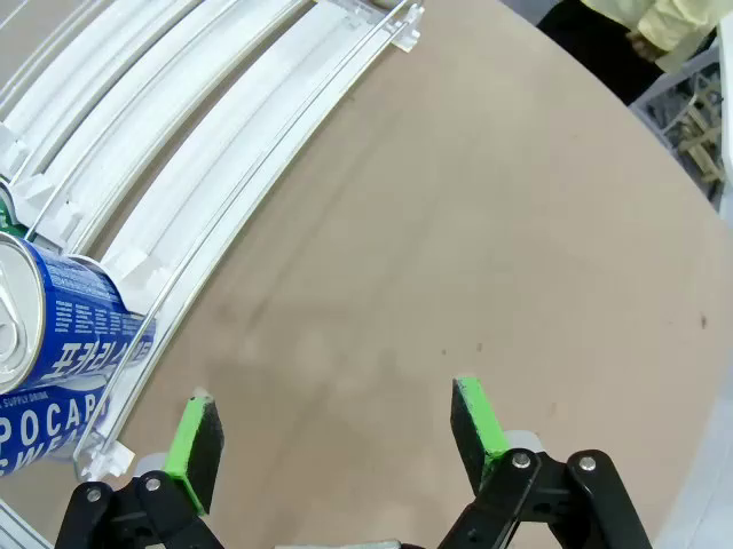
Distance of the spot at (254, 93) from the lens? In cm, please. 25 cm
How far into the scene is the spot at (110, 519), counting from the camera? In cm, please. 7 cm
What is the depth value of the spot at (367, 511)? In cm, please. 24 cm
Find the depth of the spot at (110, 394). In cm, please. 20 cm
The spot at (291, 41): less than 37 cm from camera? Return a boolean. true
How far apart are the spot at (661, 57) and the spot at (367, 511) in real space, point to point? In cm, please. 101 cm
